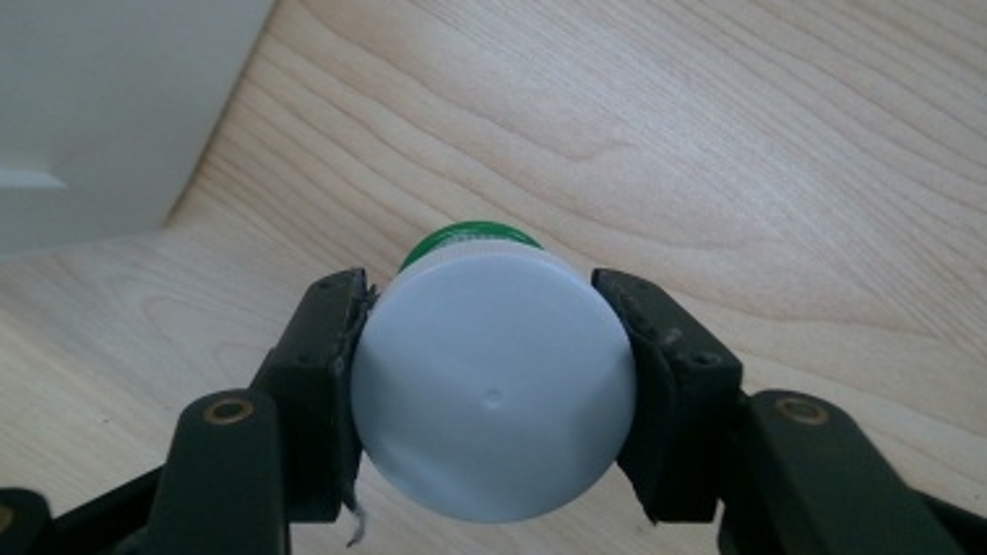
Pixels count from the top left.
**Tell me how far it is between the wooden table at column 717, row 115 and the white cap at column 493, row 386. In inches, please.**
5 inches

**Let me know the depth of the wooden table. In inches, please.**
7 inches

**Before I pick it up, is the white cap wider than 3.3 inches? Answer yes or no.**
No

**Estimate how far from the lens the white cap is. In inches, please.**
3 inches

